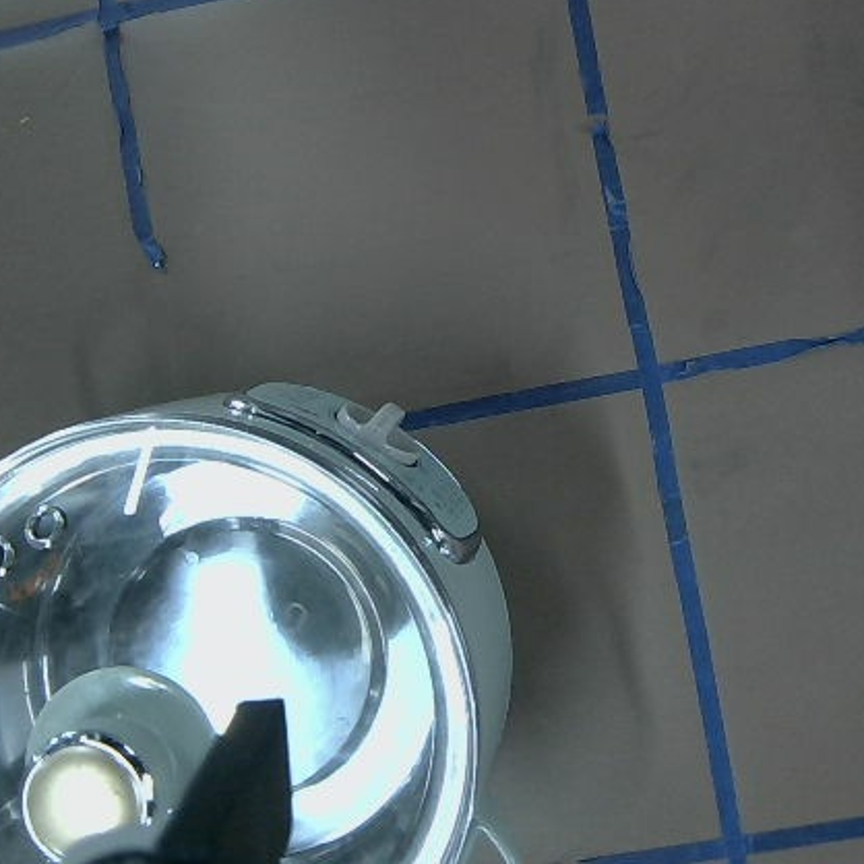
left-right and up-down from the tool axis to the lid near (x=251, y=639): left: 13.2 cm, down: 9.8 cm
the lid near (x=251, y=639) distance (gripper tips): 33.0 cm
